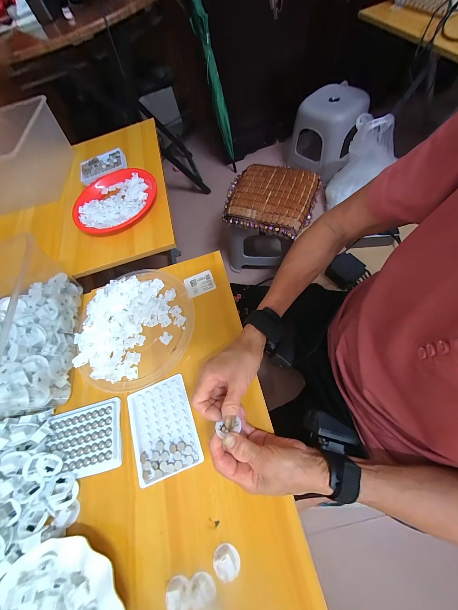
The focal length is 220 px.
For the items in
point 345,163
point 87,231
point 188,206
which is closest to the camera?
point 87,231

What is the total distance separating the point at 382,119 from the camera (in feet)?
1.958

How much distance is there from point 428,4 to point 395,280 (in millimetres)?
915

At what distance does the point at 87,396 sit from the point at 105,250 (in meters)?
0.575

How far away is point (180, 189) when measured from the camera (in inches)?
50.85

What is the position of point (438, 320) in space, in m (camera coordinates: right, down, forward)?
(0.196, 0.014, 0.203)

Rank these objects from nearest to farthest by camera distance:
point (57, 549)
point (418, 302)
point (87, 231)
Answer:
point (418, 302) → point (57, 549) → point (87, 231)

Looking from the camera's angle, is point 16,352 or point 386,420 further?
point 16,352

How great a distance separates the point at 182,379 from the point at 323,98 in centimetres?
116.2

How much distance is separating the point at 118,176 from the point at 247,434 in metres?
0.687

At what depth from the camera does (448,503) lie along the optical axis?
22.7 cm

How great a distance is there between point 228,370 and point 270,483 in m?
0.131

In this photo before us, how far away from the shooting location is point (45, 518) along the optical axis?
29.0cm

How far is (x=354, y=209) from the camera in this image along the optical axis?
0.927 feet

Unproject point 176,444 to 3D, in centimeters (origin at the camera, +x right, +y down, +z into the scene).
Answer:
(-7.8, 20.6, 32.1)

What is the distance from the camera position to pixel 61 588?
0.262 m

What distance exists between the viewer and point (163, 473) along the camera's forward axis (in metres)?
0.303

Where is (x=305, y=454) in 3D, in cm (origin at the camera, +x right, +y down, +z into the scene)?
(9.2, 18.0, 26.1)

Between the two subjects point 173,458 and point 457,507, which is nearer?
point 457,507

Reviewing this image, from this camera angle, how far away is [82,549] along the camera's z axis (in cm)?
28.0

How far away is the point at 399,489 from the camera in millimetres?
237

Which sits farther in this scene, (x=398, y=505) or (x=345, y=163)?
(x=345, y=163)

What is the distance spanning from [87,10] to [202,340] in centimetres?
86.1
